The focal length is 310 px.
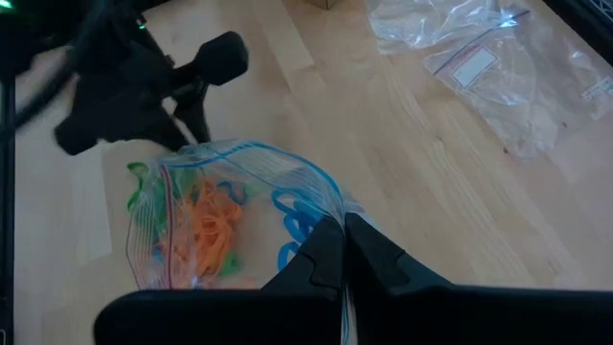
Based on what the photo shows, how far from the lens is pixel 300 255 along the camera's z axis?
73 mm

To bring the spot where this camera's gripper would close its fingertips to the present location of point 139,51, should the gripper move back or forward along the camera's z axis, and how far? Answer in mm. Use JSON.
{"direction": "forward", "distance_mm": 119}

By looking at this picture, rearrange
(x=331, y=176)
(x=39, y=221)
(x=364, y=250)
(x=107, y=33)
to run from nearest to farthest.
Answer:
(x=364, y=250)
(x=107, y=33)
(x=331, y=176)
(x=39, y=221)

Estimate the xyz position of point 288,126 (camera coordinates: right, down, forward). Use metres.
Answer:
(-0.024, -0.057, 0.373)

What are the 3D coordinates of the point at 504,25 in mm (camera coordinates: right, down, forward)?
(241, -183, 381)

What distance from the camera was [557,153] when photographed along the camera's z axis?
31.7cm

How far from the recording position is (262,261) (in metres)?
0.317

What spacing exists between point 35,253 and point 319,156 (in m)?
0.348

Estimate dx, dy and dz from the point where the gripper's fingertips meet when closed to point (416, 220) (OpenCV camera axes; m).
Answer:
(0.097, 0.029, 0.203)

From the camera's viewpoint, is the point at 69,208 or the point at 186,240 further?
the point at 69,208

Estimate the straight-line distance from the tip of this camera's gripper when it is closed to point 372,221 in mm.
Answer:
217

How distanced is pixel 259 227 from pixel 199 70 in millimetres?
165

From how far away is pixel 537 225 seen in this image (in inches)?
11.62

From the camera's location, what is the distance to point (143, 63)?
0.224 m

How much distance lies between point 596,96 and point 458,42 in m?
0.156

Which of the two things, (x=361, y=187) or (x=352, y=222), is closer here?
(x=352, y=222)

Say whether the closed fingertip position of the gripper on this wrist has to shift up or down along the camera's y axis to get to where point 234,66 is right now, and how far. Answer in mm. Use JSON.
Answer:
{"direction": "up", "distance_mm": 106}

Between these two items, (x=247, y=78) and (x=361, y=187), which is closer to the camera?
(x=361, y=187)

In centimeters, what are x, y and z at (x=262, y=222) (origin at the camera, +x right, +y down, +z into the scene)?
(-4.9, 5.2, 33.2)

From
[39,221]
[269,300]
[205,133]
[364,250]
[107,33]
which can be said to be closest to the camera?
[269,300]

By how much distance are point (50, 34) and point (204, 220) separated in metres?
0.201

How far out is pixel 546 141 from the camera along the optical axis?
1.061 feet

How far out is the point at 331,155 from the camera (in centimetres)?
35.1

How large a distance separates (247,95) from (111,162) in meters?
0.191

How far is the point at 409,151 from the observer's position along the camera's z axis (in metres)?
0.340

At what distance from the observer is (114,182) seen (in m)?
0.378

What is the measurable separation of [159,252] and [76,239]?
4.45 inches
